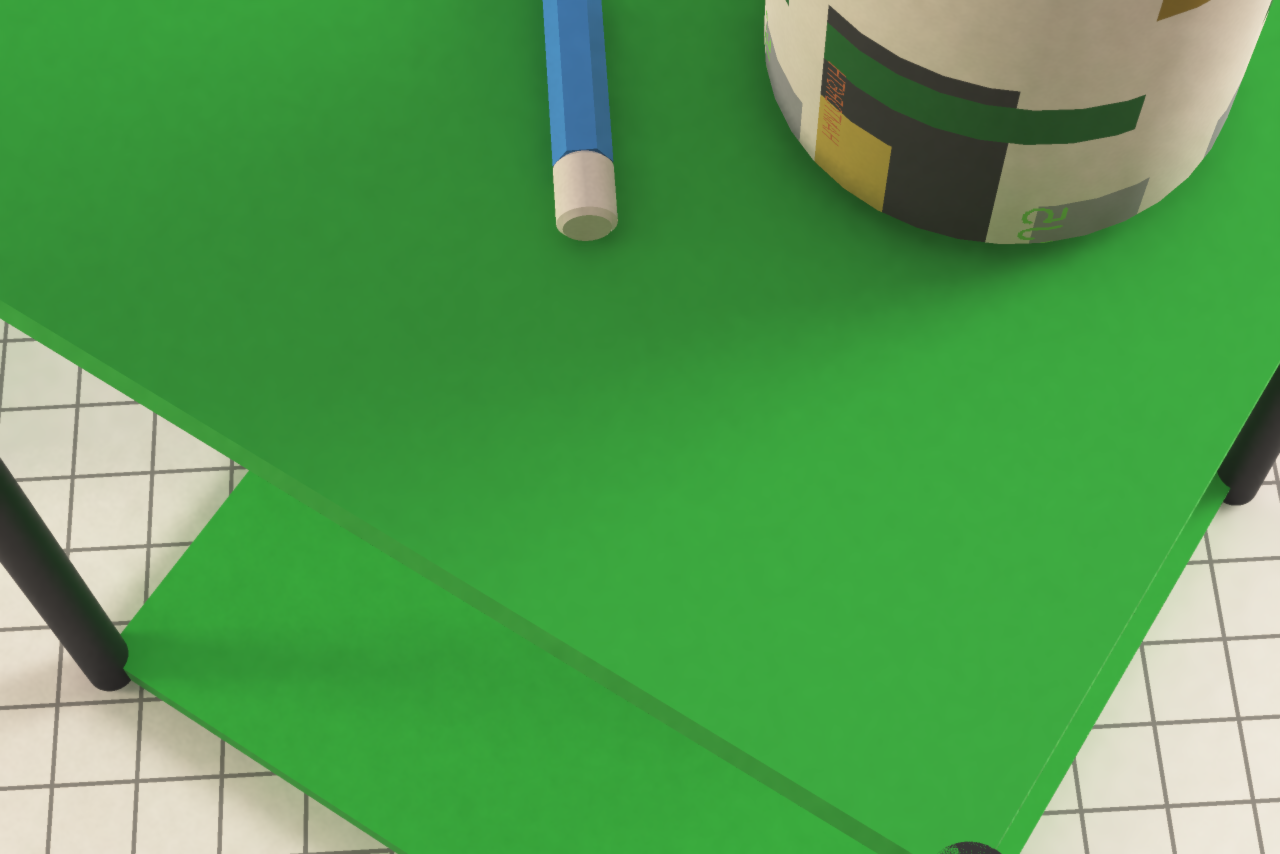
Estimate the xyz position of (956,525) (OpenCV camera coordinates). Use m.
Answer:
(0.049, 0.015, 0.341)

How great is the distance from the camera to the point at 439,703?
1.985ft

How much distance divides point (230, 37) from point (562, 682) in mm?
268

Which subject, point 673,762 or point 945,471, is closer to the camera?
point 945,471

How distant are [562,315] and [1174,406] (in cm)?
9.9

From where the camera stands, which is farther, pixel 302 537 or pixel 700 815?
pixel 302 537

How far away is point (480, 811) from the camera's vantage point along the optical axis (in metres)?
0.59

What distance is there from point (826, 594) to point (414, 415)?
72 mm

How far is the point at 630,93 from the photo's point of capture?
377 mm

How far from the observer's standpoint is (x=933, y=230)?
1.168 feet

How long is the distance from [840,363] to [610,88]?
0.07 metres

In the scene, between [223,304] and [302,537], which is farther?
[302,537]

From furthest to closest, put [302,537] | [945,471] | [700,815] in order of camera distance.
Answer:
[302,537], [700,815], [945,471]

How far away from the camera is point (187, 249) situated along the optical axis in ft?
1.20

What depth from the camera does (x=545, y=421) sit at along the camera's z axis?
0.35 meters

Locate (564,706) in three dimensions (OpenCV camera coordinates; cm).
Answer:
(-2.1, 7.7, 60.4)

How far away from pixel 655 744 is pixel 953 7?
1.086 feet

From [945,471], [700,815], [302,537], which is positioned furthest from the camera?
[302,537]

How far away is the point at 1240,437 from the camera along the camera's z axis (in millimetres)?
605

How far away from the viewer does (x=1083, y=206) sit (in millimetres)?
347

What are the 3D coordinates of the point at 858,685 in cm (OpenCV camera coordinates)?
(3.3, 3.9, 33.0)

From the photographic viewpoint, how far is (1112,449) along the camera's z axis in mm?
346

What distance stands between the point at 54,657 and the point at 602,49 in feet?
1.06
